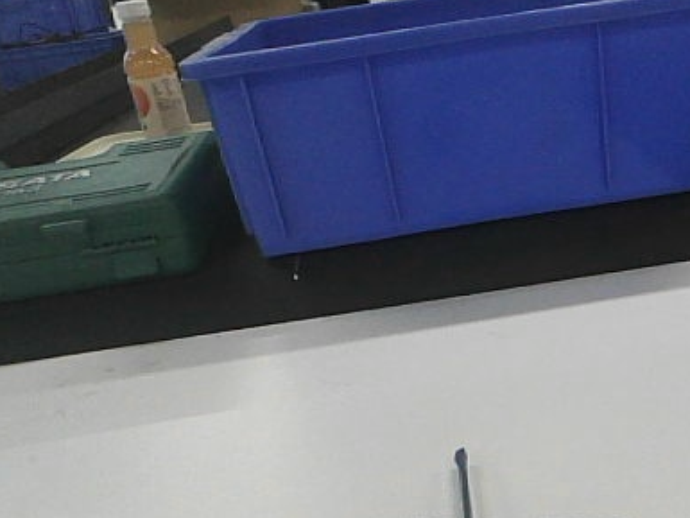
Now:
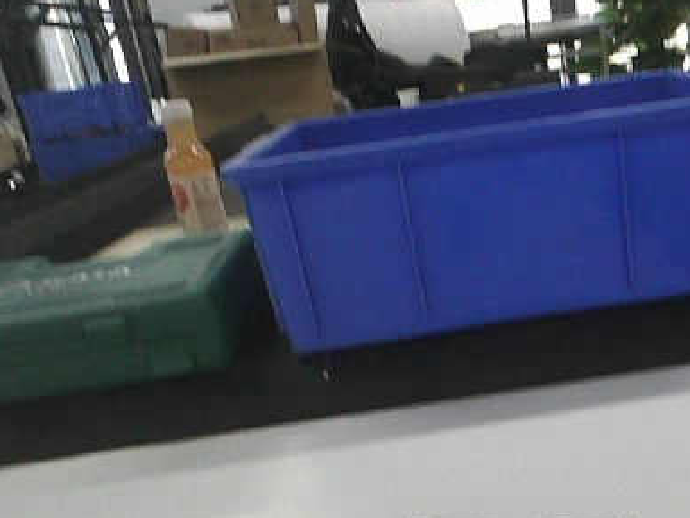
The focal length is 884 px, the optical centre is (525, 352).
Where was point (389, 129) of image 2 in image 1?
[357, 26]
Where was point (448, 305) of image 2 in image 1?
[421, 206]
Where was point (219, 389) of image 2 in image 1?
[187, 294]
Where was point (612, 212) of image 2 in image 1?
[588, 107]
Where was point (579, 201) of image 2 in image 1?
[555, 96]
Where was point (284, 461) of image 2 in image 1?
[256, 365]
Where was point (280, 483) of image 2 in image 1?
[253, 386]
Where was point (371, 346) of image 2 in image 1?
[343, 250]
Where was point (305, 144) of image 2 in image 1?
[269, 41]
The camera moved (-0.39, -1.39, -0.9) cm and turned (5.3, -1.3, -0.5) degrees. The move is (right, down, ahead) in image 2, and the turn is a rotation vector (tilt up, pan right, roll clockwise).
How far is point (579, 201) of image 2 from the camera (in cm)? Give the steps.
In image 1: (555, 96)
Lens distortion: small
Without the rotation = (555, 96) rotated by (-5.3, 1.3, 0.5) degrees = (576, 183)
Disparity in y = 183 − 201 = -18 px
Pixels from centre = 183 − 352 = -169 px
Depth = (focal length × move down − pixels from centre × move ahead) / disparity = (884 × (-1.39) − (-169) × (-0.9)) / (-18) = (-1228.76 − 152.1) / (-18) = -1380.86 / (-18) = 76.7 cm
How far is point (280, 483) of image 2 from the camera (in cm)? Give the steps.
In image 1: (253, 386)
Lens distortion: small
Without the rotation = (253, 386) rotated by (-5.3, 1.3, 0.5) degrees = (272, 466)
Disparity in y = 466 − 483 = -17 px
Pixels from centre = 466 − 352 = 114 px
Depth = (focal length × move down − pixels from centre × move ahead) / disparity = (884 × (-1.39) − 114 × (-0.9)) / (-17) = (-1228.76 − (-102.6)) / (-17) = -1126.16 / (-17) = 66.2 cm
